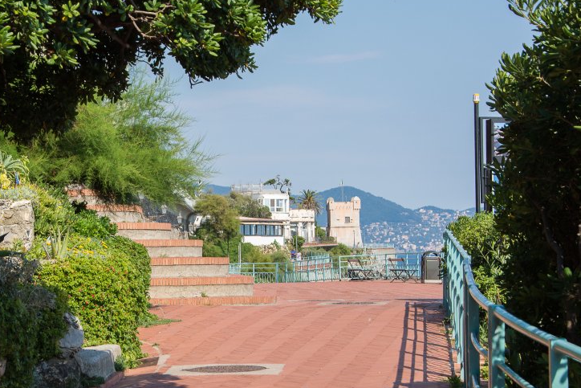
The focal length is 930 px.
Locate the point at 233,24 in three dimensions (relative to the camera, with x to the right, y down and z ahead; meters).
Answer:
(-0.44, -1.30, 7.17)

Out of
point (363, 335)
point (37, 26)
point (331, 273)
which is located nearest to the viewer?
point (37, 26)

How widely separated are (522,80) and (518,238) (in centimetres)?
93

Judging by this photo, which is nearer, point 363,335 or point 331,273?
point 363,335

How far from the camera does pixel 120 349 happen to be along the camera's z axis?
36.6 feet

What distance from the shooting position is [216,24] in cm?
728

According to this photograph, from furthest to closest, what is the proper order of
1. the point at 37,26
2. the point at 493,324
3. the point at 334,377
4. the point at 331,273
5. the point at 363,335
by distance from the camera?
the point at 331,273 > the point at 363,335 > the point at 334,377 > the point at 37,26 > the point at 493,324

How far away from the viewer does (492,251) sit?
13223 millimetres

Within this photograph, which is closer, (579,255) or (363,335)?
(579,255)

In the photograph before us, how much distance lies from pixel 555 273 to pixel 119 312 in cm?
732

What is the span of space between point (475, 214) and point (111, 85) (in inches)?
383

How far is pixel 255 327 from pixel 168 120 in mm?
9637

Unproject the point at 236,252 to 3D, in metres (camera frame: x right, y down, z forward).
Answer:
(-3.63, 3.92, 62.38)

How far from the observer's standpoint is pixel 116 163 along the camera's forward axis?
20.5 metres

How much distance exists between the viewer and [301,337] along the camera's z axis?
13.2 meters

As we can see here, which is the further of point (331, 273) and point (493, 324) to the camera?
point (331, 273)

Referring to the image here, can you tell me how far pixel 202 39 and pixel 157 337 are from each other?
25.0 ft

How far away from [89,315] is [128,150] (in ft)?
35.3

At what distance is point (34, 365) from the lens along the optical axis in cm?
793

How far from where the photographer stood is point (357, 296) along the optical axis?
2109 centimetres

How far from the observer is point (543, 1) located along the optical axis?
457cm

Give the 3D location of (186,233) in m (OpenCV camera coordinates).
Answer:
(-3.33, 1.26, 29.80)

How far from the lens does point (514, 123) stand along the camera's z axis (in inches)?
191
